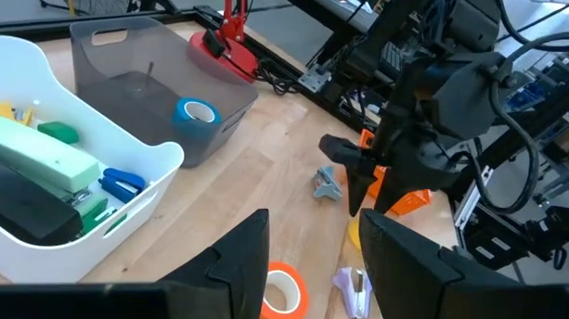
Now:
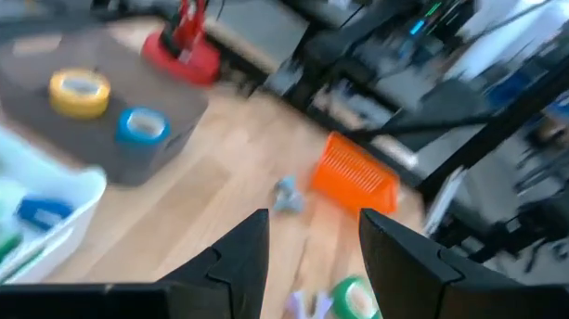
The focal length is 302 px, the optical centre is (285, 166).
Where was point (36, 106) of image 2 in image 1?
[114, 89]
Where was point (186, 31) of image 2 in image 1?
[228, 31]
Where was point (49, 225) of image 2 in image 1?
[130, 194]
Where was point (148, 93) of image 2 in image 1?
[200, 84]
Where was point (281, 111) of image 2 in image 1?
[312, 109]
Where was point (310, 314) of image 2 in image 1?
[357, 291]
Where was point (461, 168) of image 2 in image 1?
[487, 168]
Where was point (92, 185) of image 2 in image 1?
[171, 156]
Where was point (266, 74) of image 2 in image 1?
[298, 74]
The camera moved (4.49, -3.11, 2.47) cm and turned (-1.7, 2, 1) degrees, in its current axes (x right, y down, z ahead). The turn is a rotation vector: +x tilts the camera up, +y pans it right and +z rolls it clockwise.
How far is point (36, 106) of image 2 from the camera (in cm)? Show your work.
Same point in image 1: (114, 89)
Lens distortion: small
With the camera's turn undone = (114, 89) rotated by (1.7, -2, -1) degrees = (97, 81)
Disparity in x = 97 − 36 = 61 px
Pixels from centre = 97 − 285 = -188 px
Depth = (focal length × move right − pixels from centre × move ahead) / disparity = (302 × 4.49 − (-188) × 2.47) / 61 = (1355.98 − (-464.36)) / 61 = 1820.34 / 61 = 29.8 cm
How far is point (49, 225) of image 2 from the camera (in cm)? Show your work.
Same point in image 1: (130, 194)
Lens distortion: small
With the camera's turn undone = (130, 194) rotated by (1.7, -2, -1) degrees = (117, 188)
Disparity in x = 117 − 49 = 68 px
Pixels from centre = 117 − 285 = -168 px
Depth = (focal length × move right − pixels from centre × move ahead) / disparity = (302 × 4.49 − (-168) × 2.47) / 68 = (1355.98 − (-414.96)) / 68 = 1770.94 / 68 = 26.0 cm
